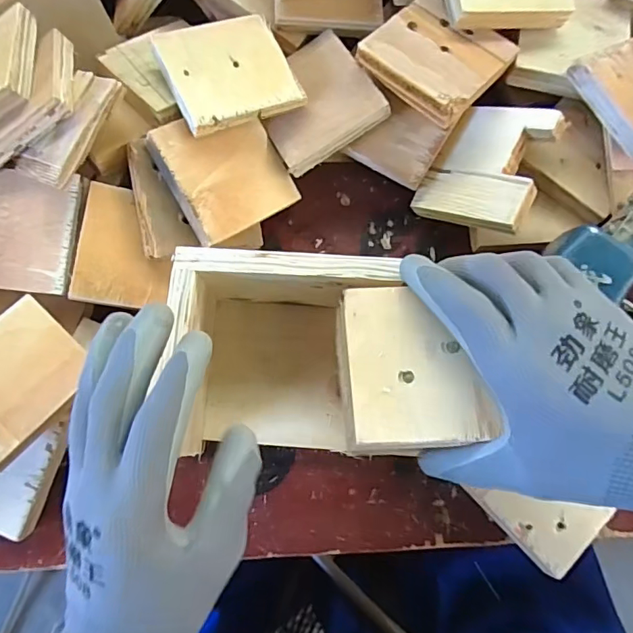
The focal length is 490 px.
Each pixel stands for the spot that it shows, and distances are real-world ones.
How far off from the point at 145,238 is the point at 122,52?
156mm

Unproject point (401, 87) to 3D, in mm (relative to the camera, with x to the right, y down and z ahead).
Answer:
(60, -165, 351)

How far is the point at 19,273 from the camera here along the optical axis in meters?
0.349

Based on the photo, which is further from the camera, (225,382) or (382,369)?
(225,382)

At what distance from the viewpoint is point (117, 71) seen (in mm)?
358

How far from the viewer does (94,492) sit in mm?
223

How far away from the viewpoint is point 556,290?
26.4 cm

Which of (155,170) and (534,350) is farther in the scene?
(155,170)

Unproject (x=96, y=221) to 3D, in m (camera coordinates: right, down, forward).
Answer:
(-0.160, -0.069, 0.343)

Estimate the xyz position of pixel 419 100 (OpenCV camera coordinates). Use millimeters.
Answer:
(73, -154, 350)

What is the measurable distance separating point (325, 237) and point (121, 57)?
216mm

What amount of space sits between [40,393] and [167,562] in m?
0.160

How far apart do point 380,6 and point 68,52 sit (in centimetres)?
24.5

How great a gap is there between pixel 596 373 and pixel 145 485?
0.689 ft

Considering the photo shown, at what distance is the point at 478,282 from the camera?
267mm

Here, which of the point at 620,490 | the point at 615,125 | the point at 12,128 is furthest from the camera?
the point at 615,125

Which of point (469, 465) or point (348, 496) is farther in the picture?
point (348, 496)

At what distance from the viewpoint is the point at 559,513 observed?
13.67 inches

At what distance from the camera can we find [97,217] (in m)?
0.344

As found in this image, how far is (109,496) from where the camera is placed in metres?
0.219

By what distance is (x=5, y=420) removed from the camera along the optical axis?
31.2cm

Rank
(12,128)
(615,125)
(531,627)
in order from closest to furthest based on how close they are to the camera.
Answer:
(12,128) → (615,125) → (531,627)

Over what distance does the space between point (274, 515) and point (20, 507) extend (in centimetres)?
17.4
